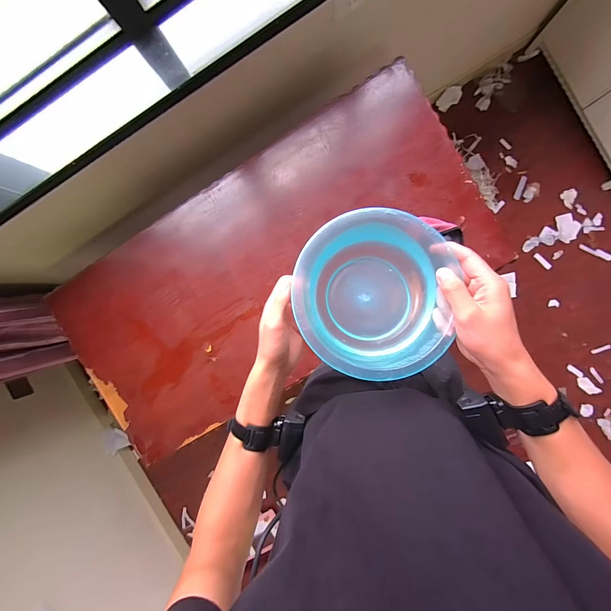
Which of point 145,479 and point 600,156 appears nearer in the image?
point 600,156

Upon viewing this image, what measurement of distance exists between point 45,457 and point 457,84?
2.613 meters

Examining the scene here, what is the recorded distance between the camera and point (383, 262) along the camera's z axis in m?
0.395

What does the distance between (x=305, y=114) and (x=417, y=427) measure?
114.0 cm

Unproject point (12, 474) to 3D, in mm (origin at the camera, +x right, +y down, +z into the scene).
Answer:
(-1272, 734, 1259)

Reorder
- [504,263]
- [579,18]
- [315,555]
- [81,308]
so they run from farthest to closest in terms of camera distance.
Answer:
1. [579,18]
2. [81,308]
3. [504,263]
4. [315,555]

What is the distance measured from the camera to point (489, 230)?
2.416 ft

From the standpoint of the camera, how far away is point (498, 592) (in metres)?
0.190

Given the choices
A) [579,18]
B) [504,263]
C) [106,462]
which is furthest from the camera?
[106,462]

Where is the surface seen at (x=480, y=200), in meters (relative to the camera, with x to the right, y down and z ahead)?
(0.441, -0.264, 0.730)

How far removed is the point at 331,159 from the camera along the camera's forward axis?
750 millimetres

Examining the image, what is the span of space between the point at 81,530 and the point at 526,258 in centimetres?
253.8

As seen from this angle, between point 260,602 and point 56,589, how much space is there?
1.759 meters

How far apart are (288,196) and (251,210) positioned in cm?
10.6

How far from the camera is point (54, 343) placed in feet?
3.646

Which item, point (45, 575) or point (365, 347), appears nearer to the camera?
point (365, 347)

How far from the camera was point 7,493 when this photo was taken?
1.230m

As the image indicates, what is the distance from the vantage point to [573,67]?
1247 millimetres

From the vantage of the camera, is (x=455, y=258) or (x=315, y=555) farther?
(x=455, y=258)

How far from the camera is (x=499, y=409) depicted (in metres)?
0.337

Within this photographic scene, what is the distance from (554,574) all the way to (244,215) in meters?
0.796

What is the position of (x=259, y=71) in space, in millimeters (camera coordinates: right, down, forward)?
(-147, -755, 934)

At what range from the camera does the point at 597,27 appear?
109.7cm
